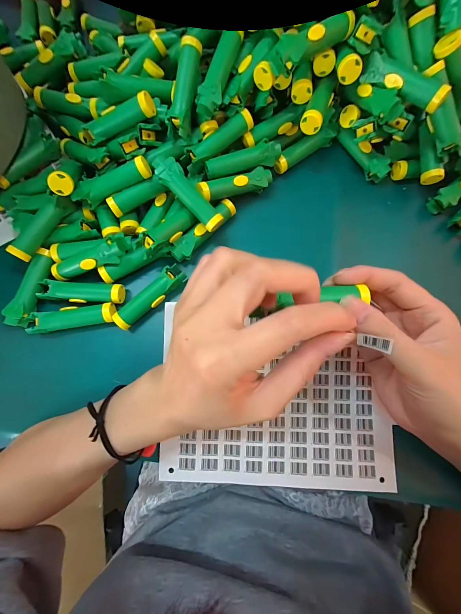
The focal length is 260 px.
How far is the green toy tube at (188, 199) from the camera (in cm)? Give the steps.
Edges: (158, 159), (218, 226)
True span ≈ 8.7 cm
Span in pixels = √((218 − 158)² + (226 − 159)²) = 90 px
Distance = focal length × true span ÷ span in pixels = 260 × 8.7 ÷ 90 = 25.1 cm
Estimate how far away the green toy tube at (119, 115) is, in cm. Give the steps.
Edges: (82, 137), (153, 101)
True span ≈ 7.8 cm
Span in pixels = √((153 − 82)² + (137 − 101)²) = 80 px
Distance = focal length × true span ÷ span in pixels = 260 × 7.8 ÷ 80 = 25.4 cm
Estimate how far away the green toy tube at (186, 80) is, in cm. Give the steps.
Edges: (194, 36), (179, 135)
True span ≈ 9.4 cm
Span in pixels = √((194 − 179)² + (135 − 36)²) = 100 px
Distance = focal length × true span ÷ span in pixels = 260 × 9.4 ÷ 100 = 24.4 cm
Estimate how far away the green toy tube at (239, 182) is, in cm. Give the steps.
Edges: (200, 193), (272, 174)
True span ≈ 7.6 cm
Span in pixels = √((272 − 200)² + (193 − 174)²) = 74 px
Distance = focal length × true span ÷ span in pixels = 260 × 7.6 ÷ 74 = 26.7 cm
